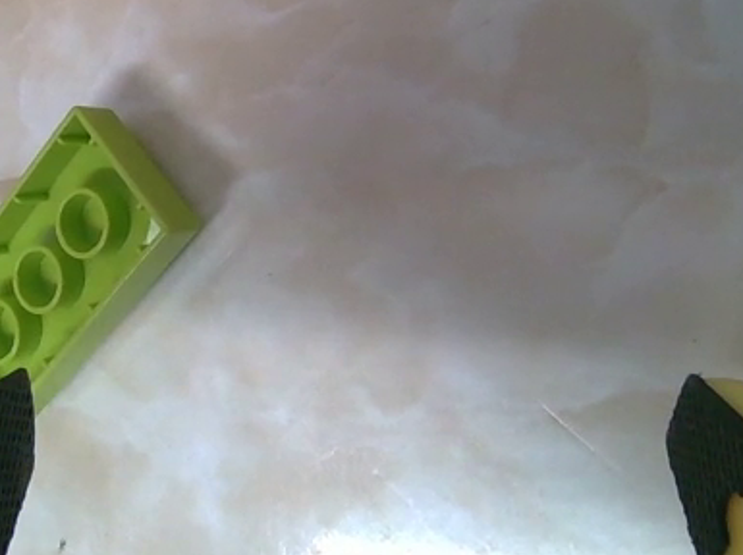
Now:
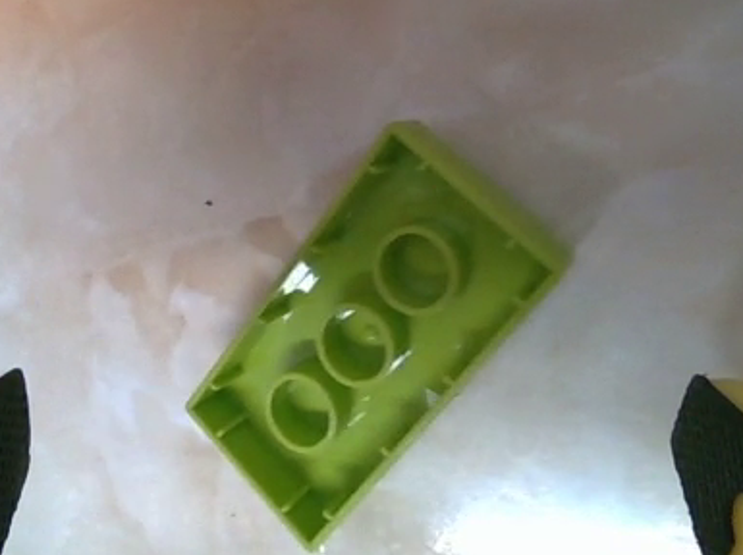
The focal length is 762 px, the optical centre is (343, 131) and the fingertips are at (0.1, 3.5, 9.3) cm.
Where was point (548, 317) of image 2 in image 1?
[188, 275]
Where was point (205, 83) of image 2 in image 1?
out of view
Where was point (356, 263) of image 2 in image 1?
[49, 216]
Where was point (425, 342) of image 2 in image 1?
[91, 283]
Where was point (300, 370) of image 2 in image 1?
[0, 298]
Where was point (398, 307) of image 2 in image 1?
[69, 251]
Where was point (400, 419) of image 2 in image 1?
[61, 341]
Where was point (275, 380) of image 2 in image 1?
out of view
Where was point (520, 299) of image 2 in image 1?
[140, 250]
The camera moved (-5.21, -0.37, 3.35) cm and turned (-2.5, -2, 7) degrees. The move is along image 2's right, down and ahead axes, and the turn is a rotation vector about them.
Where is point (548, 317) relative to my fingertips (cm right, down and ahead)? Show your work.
Same point in image 1: (188, 275)
Lens distortion: small
With the camera's turn undone = (188, 275) rotated by (2.5, 2, -7) degrees = (233, 256)
Disparity in x = 233 − 548 = -315 px
Pixels from centre = 233 − 343 = -110 px
Depth = (focal length × move right − pixels from centre × move ahead) / disparity = (762 × (-5.21) − (-110) × 3.35) / (-315) = (-3970.02 − (-368.5)) / (-315) = -3601.52 / (-315) = 11.4 cm
Right of the camera = (x − centre x) × depth / focal length = (548 − 343) × 11.4 / 762 = 3.1 cm
Down from the camera = (y − centre y) × depth / focal length = (317 − 131) × 11.4 / 762 = 2.8 cm
Offset = (right, down, depth) − fingertips = (3.1, 2.8, 11.4) − (0.1, 3.5, 9.3) = (3.0, -0.7, 2.1) cm
Would the fingertips close on that exact spot? no
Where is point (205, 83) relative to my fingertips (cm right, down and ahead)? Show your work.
Same point in image 1: out of view, so can't triangulate
Depth by eye ≈ 14.1 cm
Right of the camera = (x − centre x) × depth / focal length = (205 − 343) × 14.1 / 762 = -2.6 cm
Down from the camera = (y − centre y) × depth / focal length = (83 − 131) × 14.1 / 762 = -0.9 cm
Offset = (right, down, depth) − fingertips = (-2.6, -0.9, 14.1) − (0.1, 3.5, 9.3) = (-2.7, -4.4, 4.8) cm
Would the fingertips close on that exact spot? no
